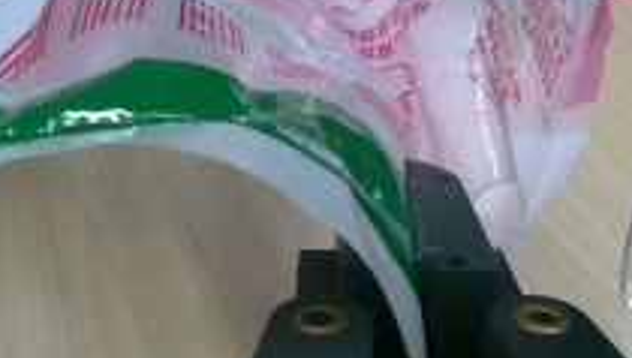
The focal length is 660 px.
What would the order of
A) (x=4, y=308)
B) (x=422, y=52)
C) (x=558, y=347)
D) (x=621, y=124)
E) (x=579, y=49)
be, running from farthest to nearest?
1. (x=621, y=124)
2. (x=4, y=308)
3. (x=579, y=49)
4. (x=422, y=52)
5. (x=558, y=347)

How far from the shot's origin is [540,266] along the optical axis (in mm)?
288

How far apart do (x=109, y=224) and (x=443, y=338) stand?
0.225m

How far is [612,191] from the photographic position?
32.4 centimetres

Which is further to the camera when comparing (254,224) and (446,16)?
(254,224)

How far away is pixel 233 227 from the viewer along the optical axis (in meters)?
0.284

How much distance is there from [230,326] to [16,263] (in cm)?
8.9

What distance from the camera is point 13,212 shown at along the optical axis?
0.278 m

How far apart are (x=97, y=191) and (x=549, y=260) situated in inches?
8.00

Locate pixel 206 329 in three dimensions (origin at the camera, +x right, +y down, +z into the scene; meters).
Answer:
(-0.042, 0.058, 0.252)

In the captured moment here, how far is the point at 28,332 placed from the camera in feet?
0.800

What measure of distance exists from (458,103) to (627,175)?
0.241 m

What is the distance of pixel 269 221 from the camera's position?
289 mm

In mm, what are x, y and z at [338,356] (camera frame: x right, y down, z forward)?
(2, 18, 67)

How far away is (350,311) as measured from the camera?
0.075 meters

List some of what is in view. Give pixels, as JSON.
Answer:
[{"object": "green strip", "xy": [151, 97]}]

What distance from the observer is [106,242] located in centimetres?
27.3

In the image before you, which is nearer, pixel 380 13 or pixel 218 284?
pixel 380 13
